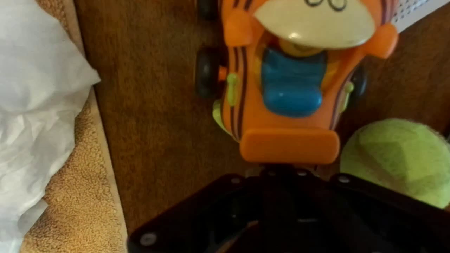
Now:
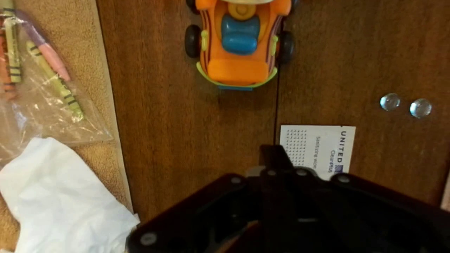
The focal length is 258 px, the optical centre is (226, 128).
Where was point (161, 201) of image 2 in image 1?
[142, 51]
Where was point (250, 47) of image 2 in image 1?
moved
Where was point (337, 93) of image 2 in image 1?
out of view
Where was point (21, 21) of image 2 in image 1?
out of view
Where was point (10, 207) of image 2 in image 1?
out of view
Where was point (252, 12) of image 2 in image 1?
moved
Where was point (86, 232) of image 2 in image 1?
out of view
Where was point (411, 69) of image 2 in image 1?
out of view
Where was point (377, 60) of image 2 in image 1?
out of view
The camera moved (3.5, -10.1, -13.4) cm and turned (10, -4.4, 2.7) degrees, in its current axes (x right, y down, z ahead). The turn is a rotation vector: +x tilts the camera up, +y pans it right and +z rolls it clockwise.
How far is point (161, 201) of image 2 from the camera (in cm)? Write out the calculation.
Same point in image 1: (142, 51)
Lens distortion: small
With the camera's turn undone = (142, 51) rotated by (-10, 4.4, -2.7) degrees = (164, 102)
Shift in y = 102 - 201 = -99 px
Pixels from centre = 102 - 128 = -26 px
Depth = (focal length * move down - pixels from centre * move ahead) / shift = (258 * (-10.1) - (-26) * (-13.4)) / (-99) = (-2605.8 - 348.4) / (-99) = -2954.2 / (-99) = 29.8 cm
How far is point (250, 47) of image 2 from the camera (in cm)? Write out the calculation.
Same point in image 1: it moved, so can't triangulate
Depth by eye ≈ 20.4 cm
